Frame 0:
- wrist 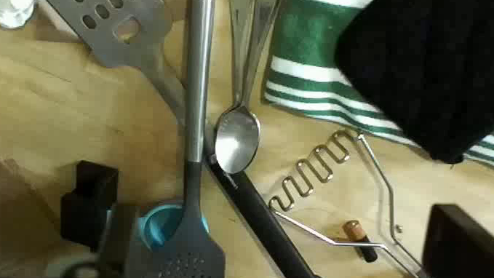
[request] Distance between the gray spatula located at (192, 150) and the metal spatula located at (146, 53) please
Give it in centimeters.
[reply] 10.4
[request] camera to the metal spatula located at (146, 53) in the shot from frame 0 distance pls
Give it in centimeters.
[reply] 51.0
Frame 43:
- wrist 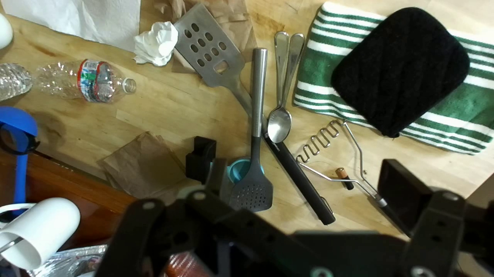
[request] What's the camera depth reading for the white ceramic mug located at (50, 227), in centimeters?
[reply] 45.5
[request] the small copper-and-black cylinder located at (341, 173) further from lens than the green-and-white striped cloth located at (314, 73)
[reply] Yes
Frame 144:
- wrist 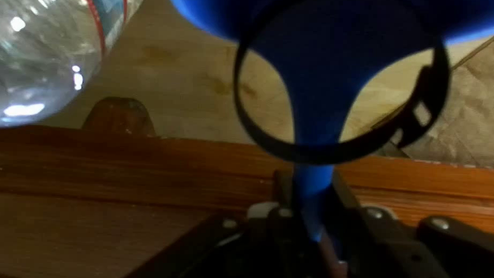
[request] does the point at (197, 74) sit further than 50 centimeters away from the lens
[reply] No
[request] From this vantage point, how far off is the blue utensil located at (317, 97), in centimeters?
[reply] 13.2
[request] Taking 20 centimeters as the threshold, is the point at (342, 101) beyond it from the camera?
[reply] No
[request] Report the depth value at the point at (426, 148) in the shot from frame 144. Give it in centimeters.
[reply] 34.1
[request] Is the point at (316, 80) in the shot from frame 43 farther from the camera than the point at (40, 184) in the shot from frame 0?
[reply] No
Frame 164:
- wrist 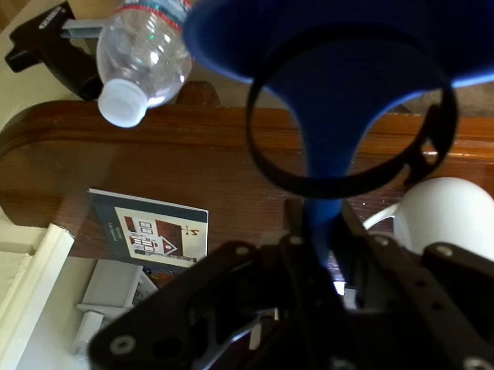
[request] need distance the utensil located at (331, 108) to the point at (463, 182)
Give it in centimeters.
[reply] 23.1
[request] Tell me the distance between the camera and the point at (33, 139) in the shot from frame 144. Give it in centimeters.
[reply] 19.3
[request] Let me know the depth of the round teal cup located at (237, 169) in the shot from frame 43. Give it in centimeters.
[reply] 56.7
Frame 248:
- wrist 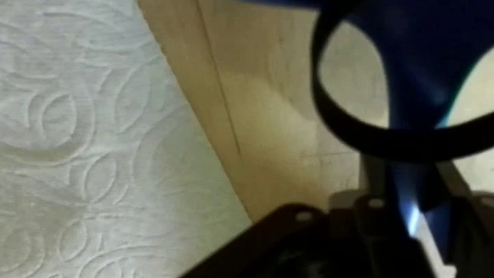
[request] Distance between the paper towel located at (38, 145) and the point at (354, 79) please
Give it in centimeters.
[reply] 11.5
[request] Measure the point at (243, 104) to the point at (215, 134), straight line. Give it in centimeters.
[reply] 1.7
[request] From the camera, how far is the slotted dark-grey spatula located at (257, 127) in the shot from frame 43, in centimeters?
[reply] 51.8
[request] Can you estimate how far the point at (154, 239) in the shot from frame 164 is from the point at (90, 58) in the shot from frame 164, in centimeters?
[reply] 21.8
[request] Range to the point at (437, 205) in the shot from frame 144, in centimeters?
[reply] 18.8
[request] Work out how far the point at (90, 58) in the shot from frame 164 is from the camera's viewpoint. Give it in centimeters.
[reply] 36.0
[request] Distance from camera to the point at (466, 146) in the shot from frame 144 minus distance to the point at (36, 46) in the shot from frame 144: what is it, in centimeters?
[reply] 21.0
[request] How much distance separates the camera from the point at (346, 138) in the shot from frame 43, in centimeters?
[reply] 52.5
